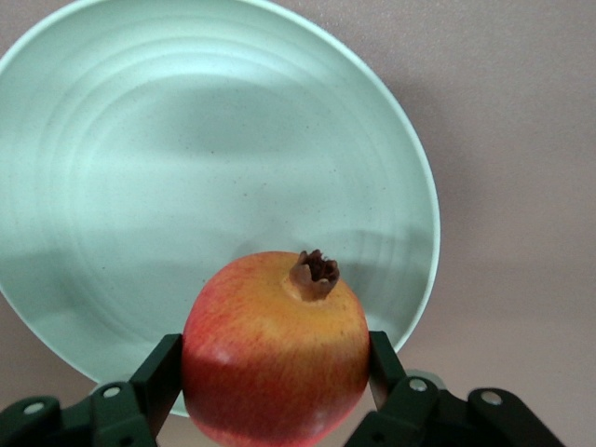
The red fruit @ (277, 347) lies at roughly 121 millimeters from the camera.
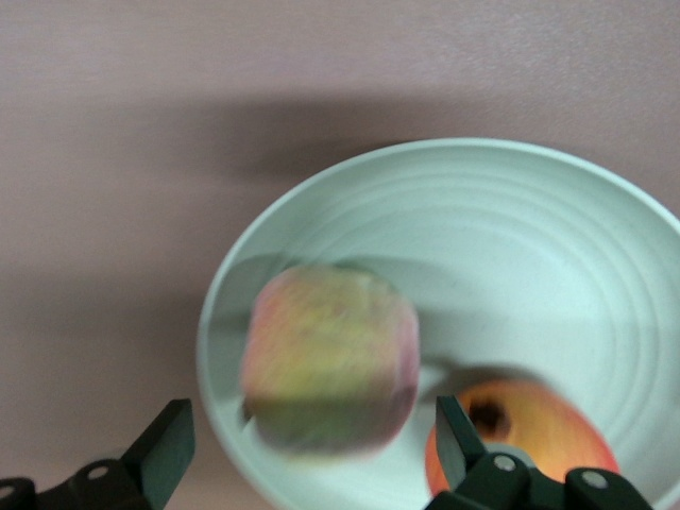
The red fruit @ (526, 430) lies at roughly 164 millimeters from the camera.
